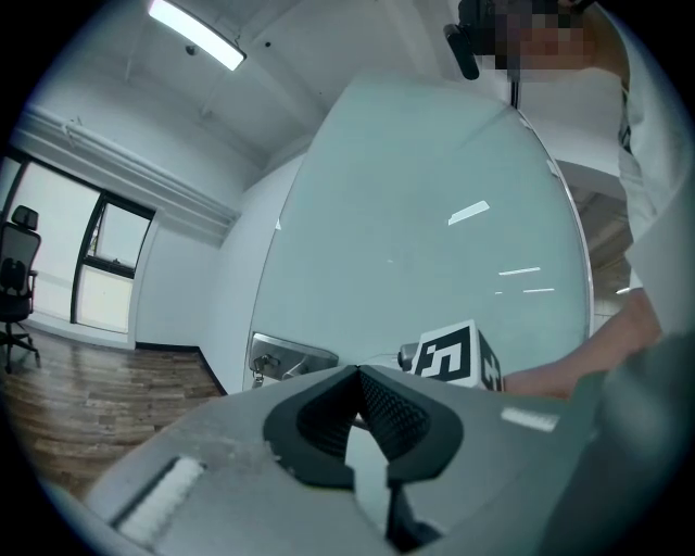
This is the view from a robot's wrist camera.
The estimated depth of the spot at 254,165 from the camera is 2.162 m.
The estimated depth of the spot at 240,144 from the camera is 1.891 m.
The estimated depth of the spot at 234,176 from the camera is 1.949 m.
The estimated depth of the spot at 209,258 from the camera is 1.916 m.
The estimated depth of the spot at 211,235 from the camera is 1.898 m.
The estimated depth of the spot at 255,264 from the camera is 1.226 m.
